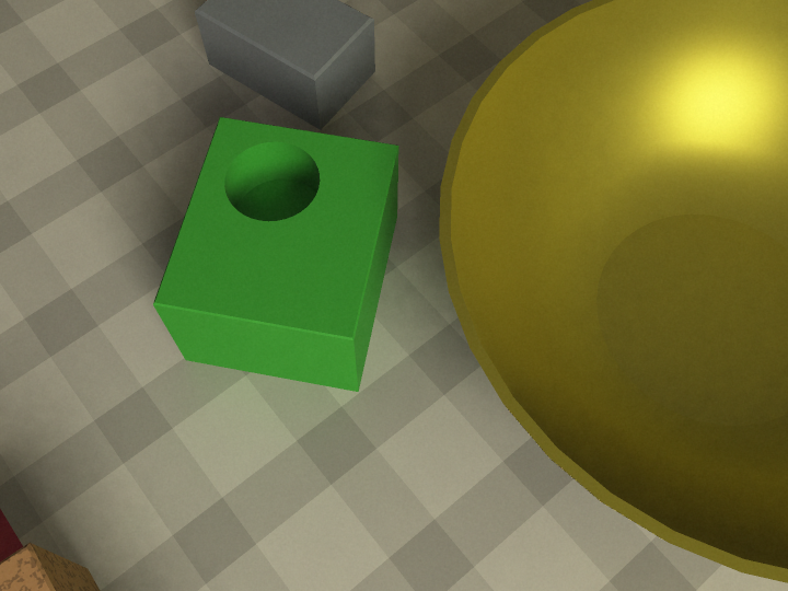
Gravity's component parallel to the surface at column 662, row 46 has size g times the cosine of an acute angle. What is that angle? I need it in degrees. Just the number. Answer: 27
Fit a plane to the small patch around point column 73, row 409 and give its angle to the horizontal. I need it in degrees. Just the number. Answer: 0
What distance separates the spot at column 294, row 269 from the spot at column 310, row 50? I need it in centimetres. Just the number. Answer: 9.2
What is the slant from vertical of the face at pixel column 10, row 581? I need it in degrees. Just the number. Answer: 90
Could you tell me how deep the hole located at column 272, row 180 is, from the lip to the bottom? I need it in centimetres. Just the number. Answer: 2.0
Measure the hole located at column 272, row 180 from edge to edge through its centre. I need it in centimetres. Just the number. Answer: 2.8
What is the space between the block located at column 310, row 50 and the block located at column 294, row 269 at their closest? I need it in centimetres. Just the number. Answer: 3.0
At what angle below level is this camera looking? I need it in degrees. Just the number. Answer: 64
